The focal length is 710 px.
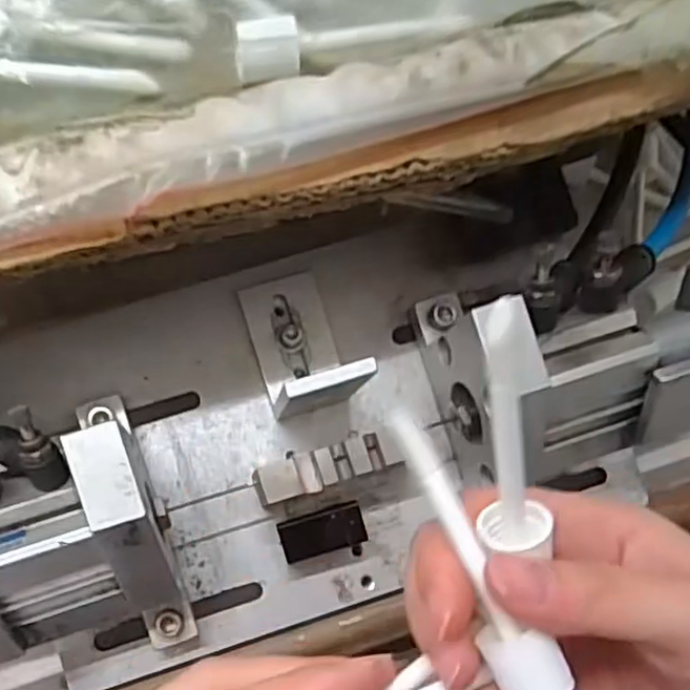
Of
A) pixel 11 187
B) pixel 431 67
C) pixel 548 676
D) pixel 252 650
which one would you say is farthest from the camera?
pixel 252 650

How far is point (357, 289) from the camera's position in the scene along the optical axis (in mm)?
343

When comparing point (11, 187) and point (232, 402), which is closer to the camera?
point (11, 187)

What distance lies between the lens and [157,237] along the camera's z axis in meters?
0.241

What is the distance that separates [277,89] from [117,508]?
0.486 ft

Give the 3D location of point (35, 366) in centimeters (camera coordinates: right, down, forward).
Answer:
(-13.9, 1.0, 31.3)

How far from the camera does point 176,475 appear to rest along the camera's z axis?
1.014 feet

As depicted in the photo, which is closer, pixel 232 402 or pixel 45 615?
pixel 45 615

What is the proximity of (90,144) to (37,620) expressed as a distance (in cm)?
16.9

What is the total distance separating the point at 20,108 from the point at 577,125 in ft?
0.630

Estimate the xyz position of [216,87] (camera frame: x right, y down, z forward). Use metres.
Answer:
(-0.046, -0.085, 0.266)

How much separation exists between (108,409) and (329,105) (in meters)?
0.143

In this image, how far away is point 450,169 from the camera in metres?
0.267

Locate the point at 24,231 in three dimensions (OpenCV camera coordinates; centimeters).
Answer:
(-9.9, -3.3, 22.3)

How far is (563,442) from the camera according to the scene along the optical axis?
29.6cm

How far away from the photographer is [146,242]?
241 mm

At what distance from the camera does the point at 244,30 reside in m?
0.260

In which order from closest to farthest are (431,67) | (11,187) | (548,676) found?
(548,676) < (11,187) < (431,67)

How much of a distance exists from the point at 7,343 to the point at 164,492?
3.90 inches

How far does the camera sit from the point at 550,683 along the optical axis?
0.171 meters

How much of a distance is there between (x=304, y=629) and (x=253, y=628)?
0.023m

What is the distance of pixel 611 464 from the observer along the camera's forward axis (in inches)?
13.66

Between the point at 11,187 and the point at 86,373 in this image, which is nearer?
the point at 11,187
